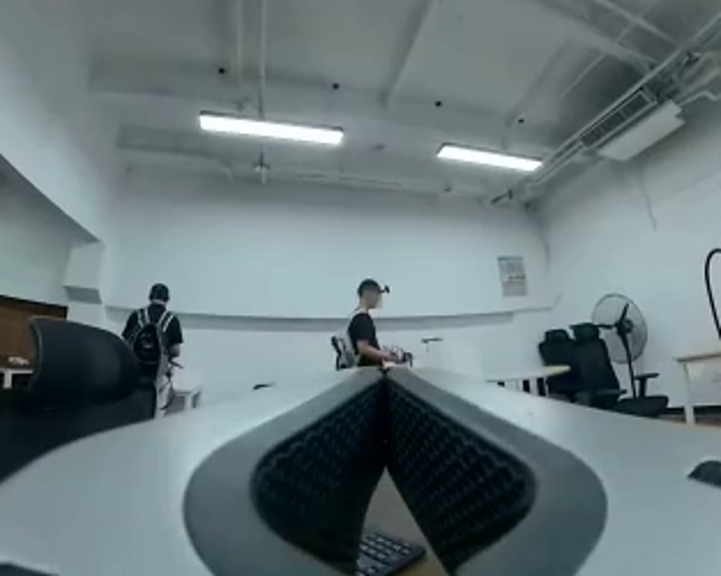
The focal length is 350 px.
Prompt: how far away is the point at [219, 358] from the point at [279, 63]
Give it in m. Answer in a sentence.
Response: They're about 3.17 m apart.

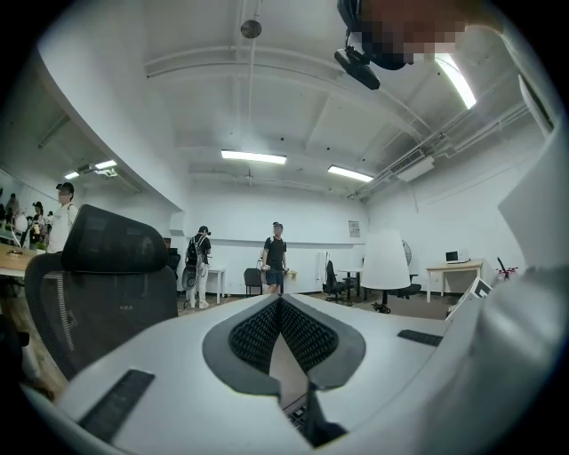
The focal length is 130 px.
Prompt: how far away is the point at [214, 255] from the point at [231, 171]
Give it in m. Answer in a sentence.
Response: They're about 2.34 m apart.

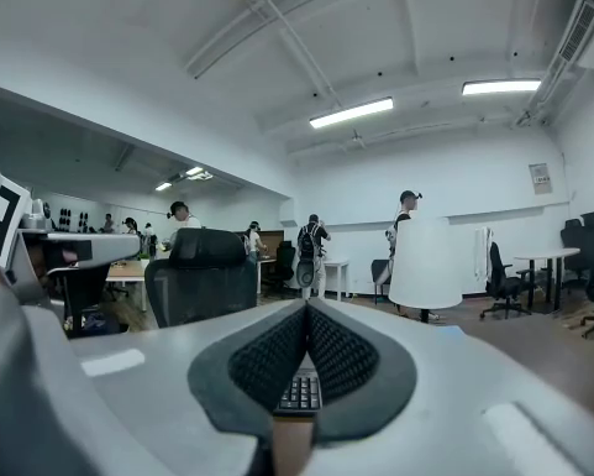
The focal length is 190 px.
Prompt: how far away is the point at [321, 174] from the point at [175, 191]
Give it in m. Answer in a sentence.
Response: They're about 5.58 m apart.

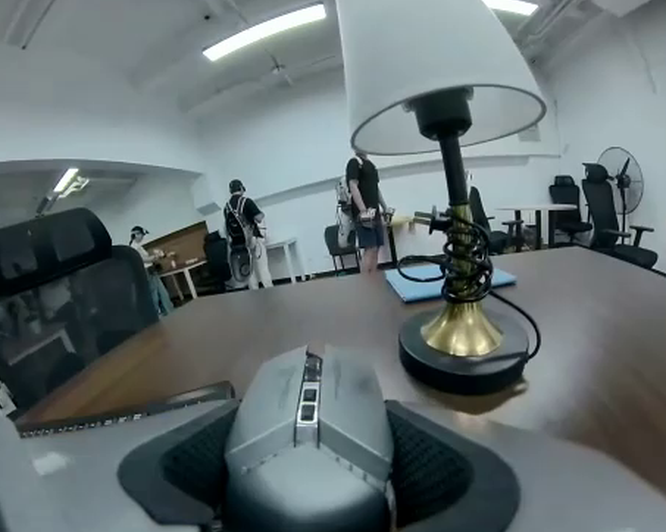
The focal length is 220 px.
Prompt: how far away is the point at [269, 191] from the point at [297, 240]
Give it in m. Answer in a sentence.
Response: They're about 0.93 m apart.

